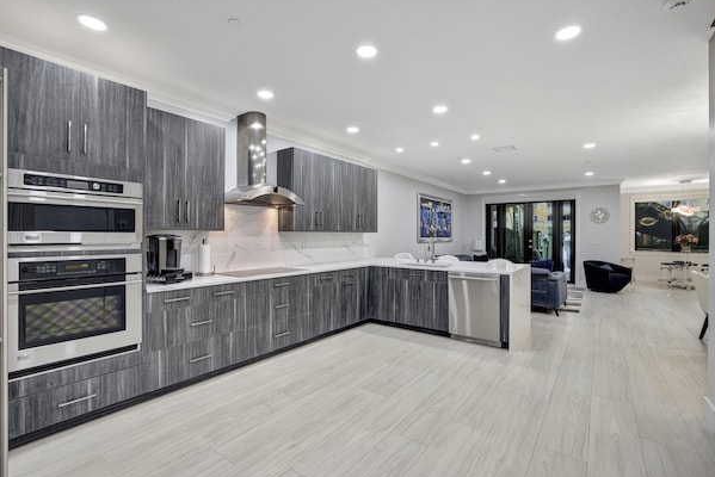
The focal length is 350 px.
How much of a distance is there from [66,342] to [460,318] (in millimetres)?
3598

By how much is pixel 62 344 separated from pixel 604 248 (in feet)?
33.2

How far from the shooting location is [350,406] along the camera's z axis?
8.36ft

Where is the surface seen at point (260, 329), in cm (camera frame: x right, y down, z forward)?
(-92, 88, 334)

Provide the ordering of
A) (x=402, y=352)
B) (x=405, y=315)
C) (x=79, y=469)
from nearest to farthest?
(x=79, y=469) → (x=402, y=352) → (x=405, y=315)

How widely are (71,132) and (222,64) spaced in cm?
117

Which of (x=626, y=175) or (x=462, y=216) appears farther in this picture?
(x=462, y=216)

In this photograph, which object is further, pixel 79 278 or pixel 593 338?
pixel 593 338

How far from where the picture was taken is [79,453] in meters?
2.00

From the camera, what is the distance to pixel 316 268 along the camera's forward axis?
13.5 ft

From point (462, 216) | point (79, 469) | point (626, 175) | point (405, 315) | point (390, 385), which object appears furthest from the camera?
point (462, 216)

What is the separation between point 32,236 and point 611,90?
15.1 ft

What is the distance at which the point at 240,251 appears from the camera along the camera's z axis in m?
3.97

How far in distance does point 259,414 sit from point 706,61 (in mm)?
4244

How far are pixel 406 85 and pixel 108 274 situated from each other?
9.16ft

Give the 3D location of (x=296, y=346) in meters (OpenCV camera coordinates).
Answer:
(-0.66, 1.18, 3.78)

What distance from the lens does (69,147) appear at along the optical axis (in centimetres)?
226

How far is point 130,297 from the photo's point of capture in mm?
2489

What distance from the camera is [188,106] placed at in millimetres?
3448

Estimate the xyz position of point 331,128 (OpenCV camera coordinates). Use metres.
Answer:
(-0.33, -1.39, 4.39)

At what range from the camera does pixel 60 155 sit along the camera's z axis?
2.23 meters

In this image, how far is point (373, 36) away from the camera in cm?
236
